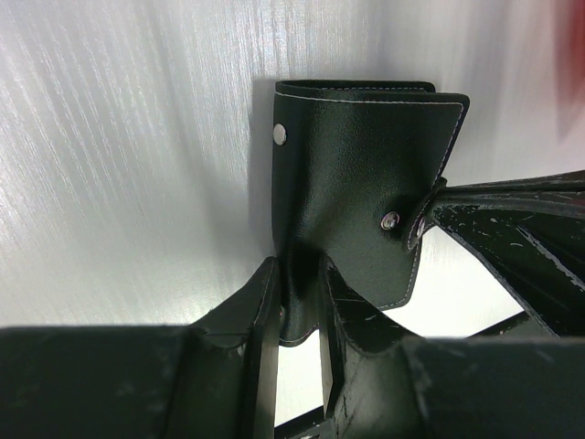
**Question:** If I'm looking through this camera, how far away is the point at <537, 219>?
**Answer:** about 125 millimeters

**Question:** How far is the point at <103, 213> away from the point at <537, 219>?
**Answer:** about 149 millimeters

**Question:** Tell me how far into the scene the point at <389, 124> sits, measured from the camera.
**Answer:** about 123 millimeters

